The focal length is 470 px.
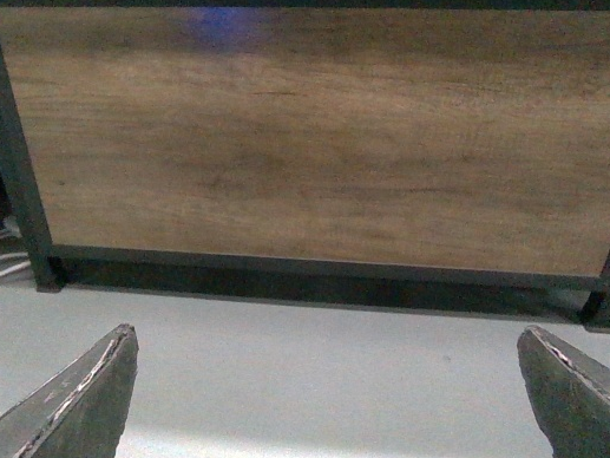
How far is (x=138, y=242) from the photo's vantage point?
84.2 cm

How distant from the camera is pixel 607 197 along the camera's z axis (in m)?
0.735

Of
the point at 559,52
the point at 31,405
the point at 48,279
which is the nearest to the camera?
the point at 31,405

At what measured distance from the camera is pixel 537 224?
0.766 metres

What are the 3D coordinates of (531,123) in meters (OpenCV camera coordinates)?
(0.324, -0.151, 0.685)

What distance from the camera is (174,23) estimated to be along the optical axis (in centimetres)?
64.6

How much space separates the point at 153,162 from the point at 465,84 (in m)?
0.486

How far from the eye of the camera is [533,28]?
0.626m

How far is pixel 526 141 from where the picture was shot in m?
0.699

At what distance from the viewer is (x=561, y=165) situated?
71.4 centimetres

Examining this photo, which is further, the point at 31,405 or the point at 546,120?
the point at 546,120

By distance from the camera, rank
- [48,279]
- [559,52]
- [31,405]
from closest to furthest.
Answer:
[31,405], [559,52], [48,279]

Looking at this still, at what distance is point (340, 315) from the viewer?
2.916ft

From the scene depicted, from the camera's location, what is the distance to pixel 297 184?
29.83 inches

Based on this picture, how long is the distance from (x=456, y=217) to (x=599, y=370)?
2.333 ft

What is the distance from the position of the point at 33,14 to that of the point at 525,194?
775 millimetres

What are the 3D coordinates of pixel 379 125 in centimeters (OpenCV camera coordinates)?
(10.9, -15.2, 70.1)

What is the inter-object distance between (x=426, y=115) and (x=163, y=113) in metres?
0.393

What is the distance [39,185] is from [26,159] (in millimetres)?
50

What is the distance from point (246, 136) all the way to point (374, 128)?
195mm

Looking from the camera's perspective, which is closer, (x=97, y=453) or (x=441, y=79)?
(x=97, y=453)

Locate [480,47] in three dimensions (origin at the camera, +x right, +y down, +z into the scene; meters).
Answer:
(0.235, -0.243, 0.640)
